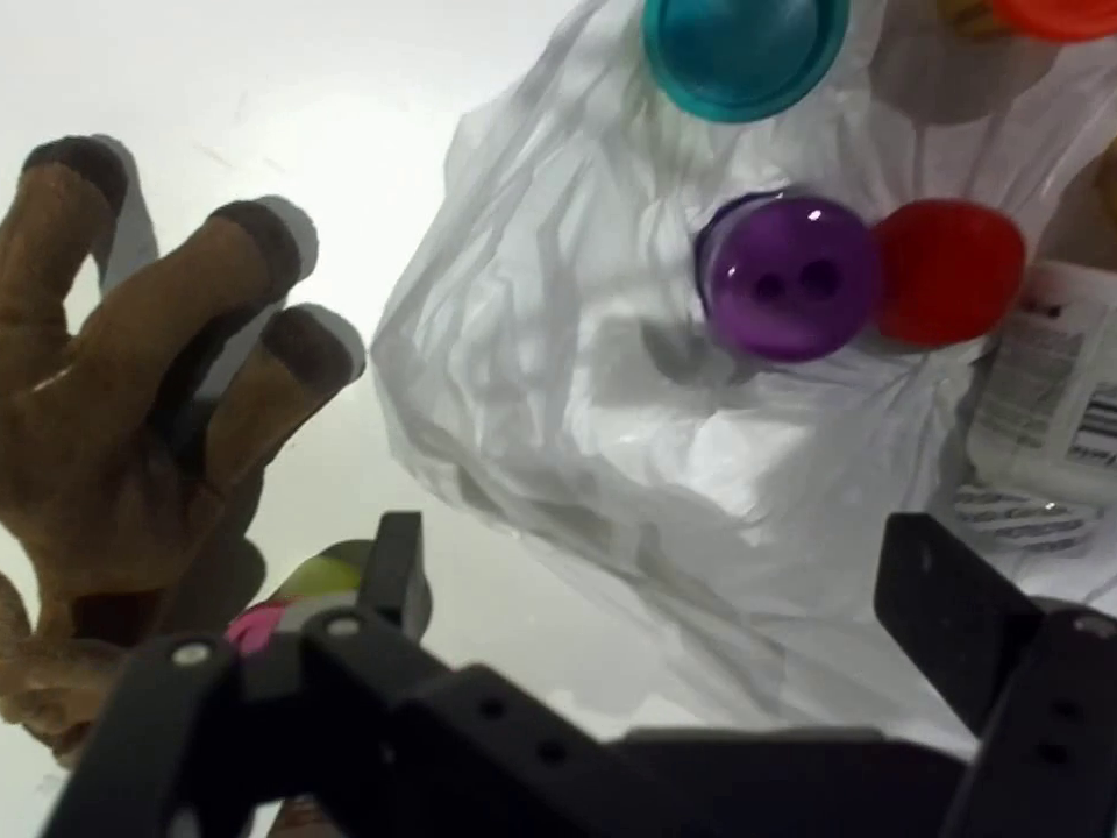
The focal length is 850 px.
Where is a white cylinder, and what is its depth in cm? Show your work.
Pixel: (1087, 399)
Endpoints: (1062, 500), (1113, 273)
Size in the image = √((1113 - 1062)² + (500 - 273)²) = 233 px
Physical size ≈ 6.6 cm
Distance = focal length · physical size / size in the image = 850 · 6.6 / 233 = 24.1 cm
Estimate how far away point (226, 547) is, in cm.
33.7
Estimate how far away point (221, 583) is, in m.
0.342
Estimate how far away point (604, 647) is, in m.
0.333
